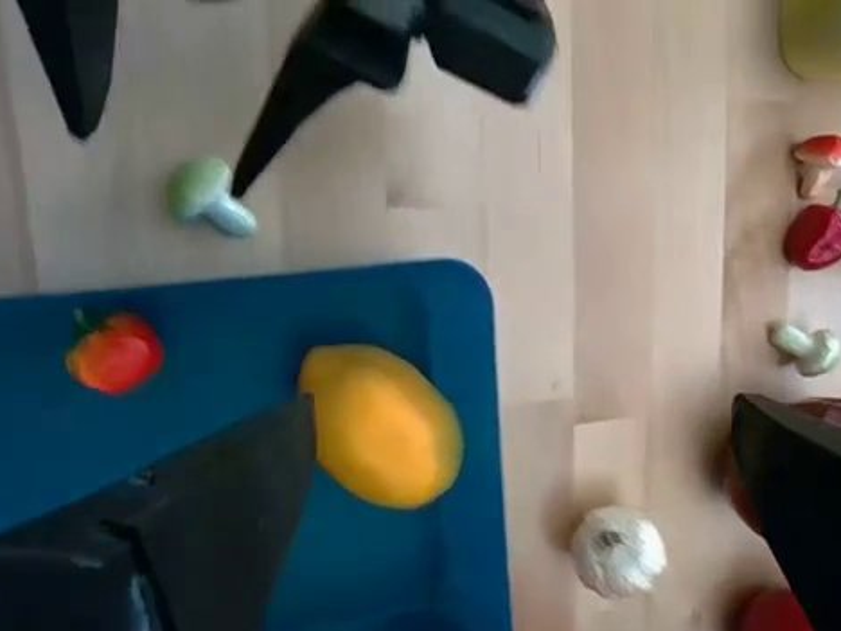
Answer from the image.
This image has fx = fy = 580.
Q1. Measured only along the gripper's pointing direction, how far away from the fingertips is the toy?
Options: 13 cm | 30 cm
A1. 13 cm

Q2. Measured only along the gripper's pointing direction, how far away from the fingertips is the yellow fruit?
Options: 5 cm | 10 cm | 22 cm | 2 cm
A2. 10 cm

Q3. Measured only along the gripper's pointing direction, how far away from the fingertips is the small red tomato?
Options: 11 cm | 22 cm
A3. 11 cm

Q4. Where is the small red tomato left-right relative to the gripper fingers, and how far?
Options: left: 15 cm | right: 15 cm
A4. left: 15 cm

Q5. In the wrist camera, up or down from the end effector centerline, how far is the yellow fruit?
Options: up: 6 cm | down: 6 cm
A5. down: 6 cm

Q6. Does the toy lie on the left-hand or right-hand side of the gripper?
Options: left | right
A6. left

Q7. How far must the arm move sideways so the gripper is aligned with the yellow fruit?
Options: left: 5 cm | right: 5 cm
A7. left: 5 cm

